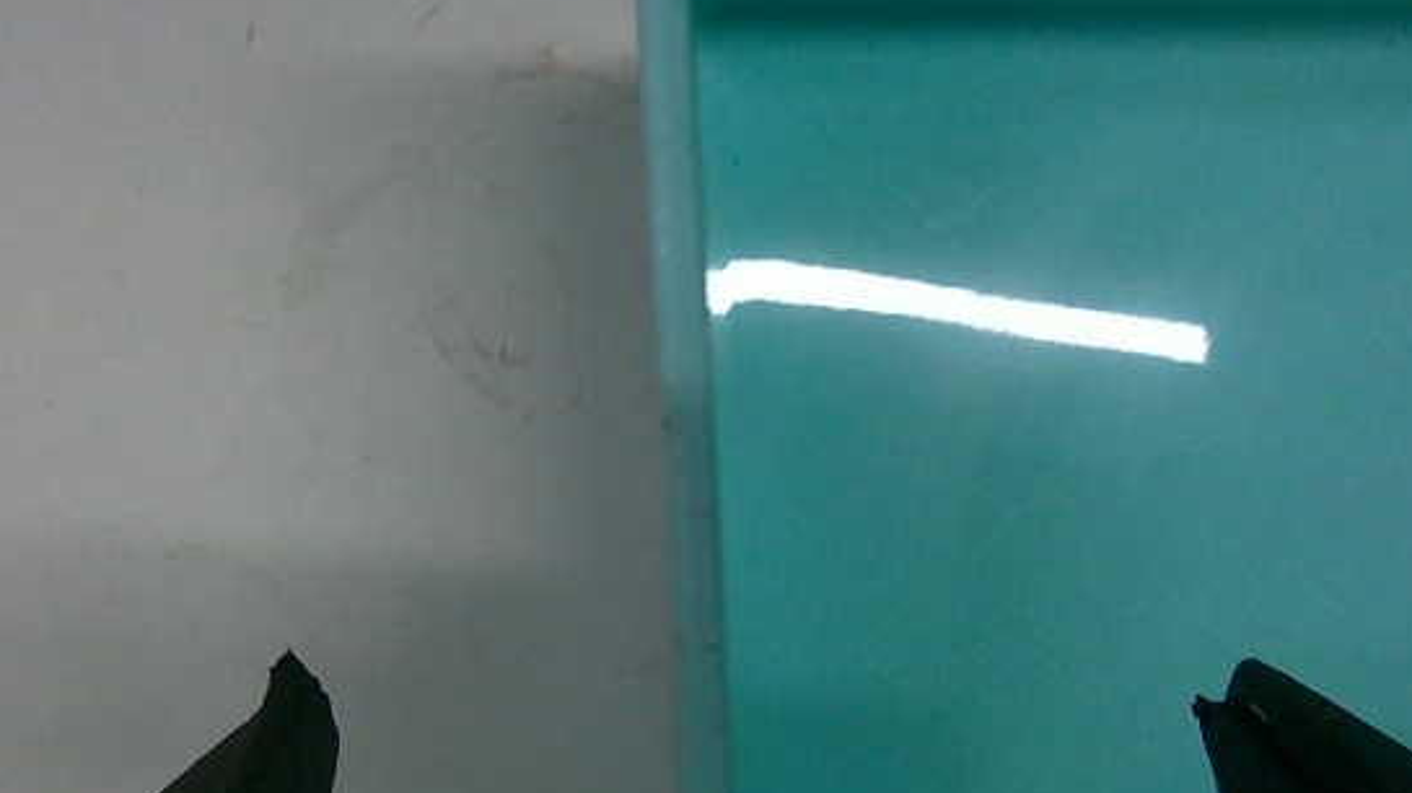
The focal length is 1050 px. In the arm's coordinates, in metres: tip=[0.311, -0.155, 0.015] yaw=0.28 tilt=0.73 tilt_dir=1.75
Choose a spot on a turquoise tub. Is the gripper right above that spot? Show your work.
Turquoise tub: at (1071, 151)
Spot straight below the gripper: (706, 703)
Error right in the picture ≈ 0.066 m
Error up in the picture ≈ 0.092 m
Picture right, in the arm's axes = (cos(yaw), sin(yaw)) = (cos(0.28), sin(0.28)) = (0.961, 0.276)
Picture up, in the arm's axes = (-sin(yaw), cos(yaw)) = (-0.276, 0.961)
Move = error right × picture right + error up × picture up = 0.066 × (0.961, 0.276) + 0.092 × (-0.276, 0.961) = (0.038, 0.107) m
New position = tip + move = (0.311, -0.155) + (0.038, 0.107) = (0.349, -0.048) m
Length of the move = √(0.038² + 0.107²) = 0.114 m
Lined up (within 0.02 m)? 0.114 ≥ 0.02, so no
